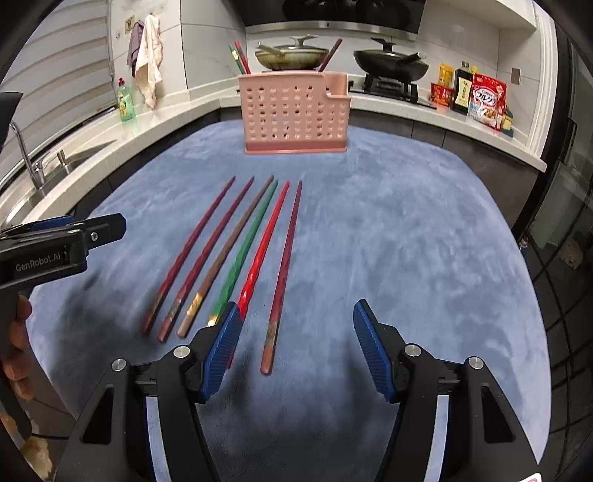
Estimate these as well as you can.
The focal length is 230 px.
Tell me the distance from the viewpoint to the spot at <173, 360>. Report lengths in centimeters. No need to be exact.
7 cm
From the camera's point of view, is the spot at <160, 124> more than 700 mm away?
no
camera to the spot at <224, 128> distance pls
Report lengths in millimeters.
508 mm
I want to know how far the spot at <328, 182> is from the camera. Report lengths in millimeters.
302 mm
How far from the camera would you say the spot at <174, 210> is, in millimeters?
264 mm
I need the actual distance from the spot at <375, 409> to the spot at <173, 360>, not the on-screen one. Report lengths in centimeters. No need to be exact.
13 cm
